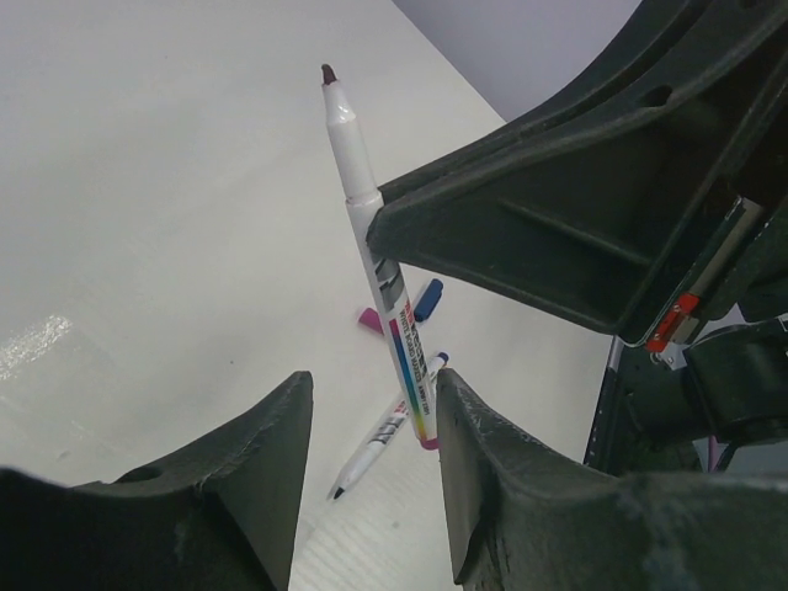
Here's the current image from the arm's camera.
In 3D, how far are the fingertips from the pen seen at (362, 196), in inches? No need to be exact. 2
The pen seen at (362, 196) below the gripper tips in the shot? no
